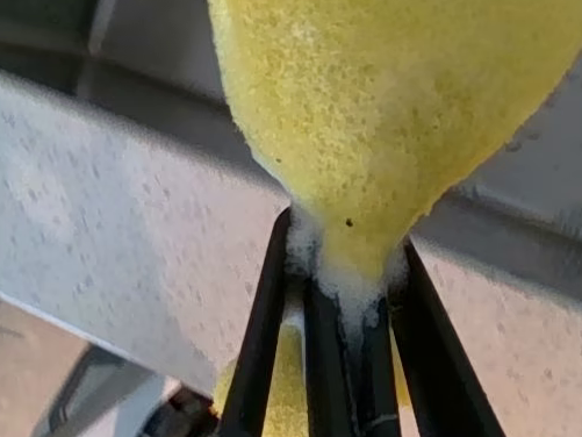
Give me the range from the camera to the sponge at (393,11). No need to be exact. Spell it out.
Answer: Ninety-six millimetres.
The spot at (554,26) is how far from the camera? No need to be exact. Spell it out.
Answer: One hundred millimetres.
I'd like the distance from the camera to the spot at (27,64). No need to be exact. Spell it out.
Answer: Four hundred thirty-six millimetres.
